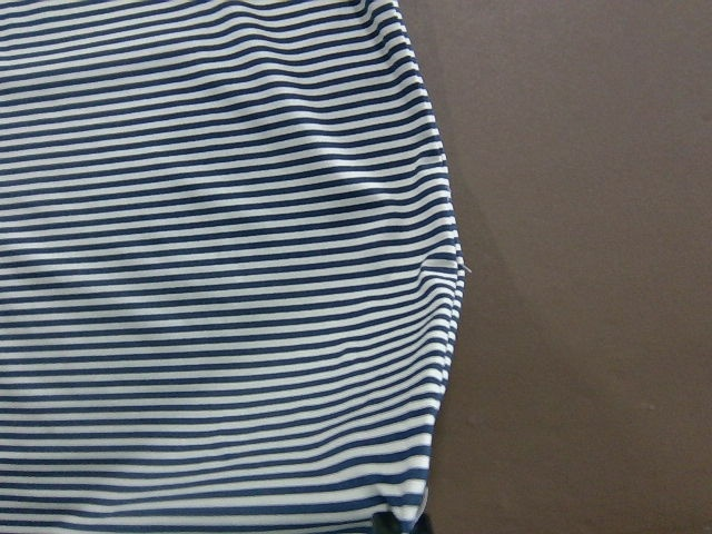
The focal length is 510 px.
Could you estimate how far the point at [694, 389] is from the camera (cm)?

21.9 centimeters

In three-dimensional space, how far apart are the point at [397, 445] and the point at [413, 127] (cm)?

14.1 centimeters

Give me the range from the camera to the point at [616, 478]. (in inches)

8.6 inches

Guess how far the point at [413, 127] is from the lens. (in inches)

9.5 inches

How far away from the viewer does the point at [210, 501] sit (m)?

0.215 meters

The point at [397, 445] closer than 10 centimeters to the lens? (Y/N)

N

